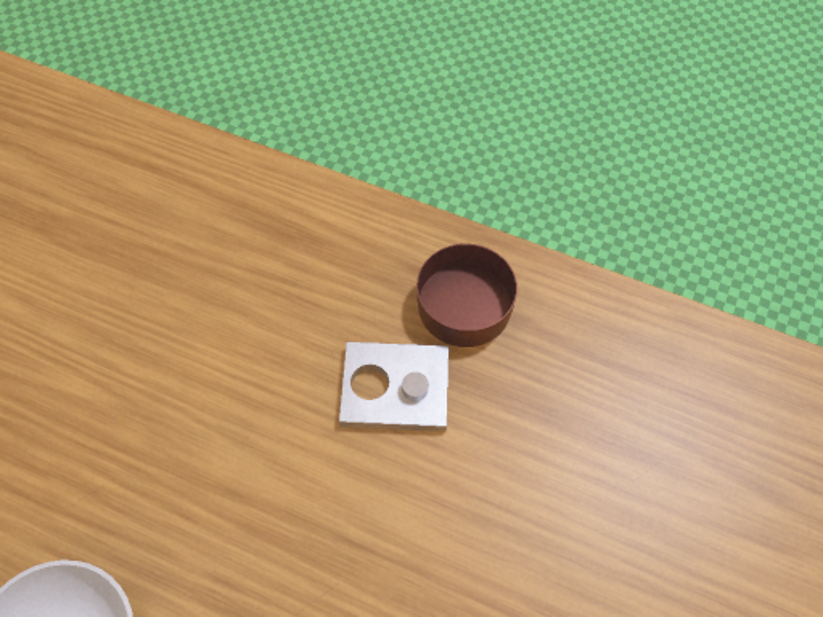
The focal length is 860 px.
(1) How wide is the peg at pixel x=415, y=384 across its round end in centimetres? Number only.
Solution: 2
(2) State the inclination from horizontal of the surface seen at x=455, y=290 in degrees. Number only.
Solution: 0
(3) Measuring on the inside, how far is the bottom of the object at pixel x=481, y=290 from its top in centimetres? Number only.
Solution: 3
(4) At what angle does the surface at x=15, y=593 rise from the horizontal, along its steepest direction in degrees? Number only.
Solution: 60
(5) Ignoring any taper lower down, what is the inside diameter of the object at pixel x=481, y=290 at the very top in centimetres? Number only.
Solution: 7
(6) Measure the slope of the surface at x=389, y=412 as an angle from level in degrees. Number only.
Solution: 0
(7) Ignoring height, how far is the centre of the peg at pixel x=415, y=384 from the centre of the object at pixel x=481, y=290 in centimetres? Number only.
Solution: 9
